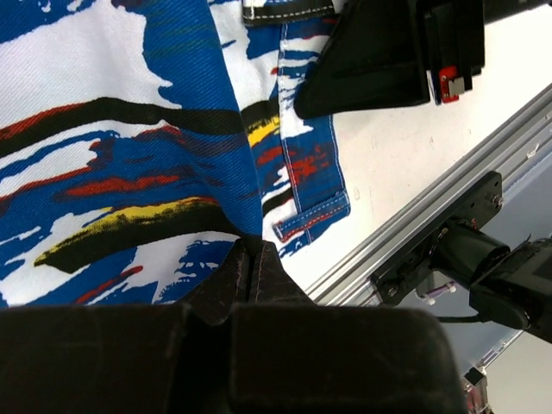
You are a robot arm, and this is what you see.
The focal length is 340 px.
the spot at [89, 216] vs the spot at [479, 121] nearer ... the spot at [89, 216]
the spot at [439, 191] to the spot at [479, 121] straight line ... 3.1 inches
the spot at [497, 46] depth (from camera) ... 12.0 inches
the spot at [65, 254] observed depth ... 7.0 inches
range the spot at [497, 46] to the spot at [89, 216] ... 14.2 inches
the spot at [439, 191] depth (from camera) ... 14.3 inches
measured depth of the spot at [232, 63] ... 7.0 inches
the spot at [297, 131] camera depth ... 8.8 inches
